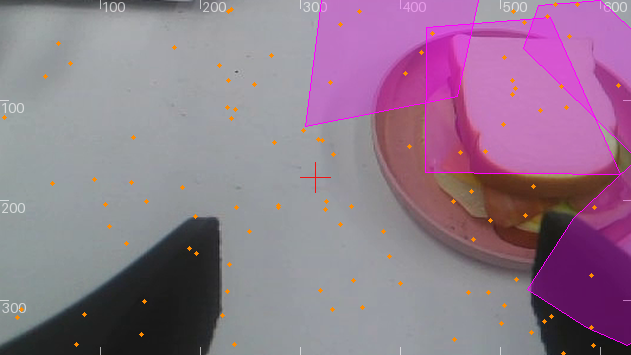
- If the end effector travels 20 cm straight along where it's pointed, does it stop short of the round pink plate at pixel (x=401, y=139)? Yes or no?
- yes
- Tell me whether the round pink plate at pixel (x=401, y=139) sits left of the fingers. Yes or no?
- no
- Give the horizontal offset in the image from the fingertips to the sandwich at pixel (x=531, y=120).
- 10.9 cm right
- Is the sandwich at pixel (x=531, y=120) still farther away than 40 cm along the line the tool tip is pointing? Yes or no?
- no
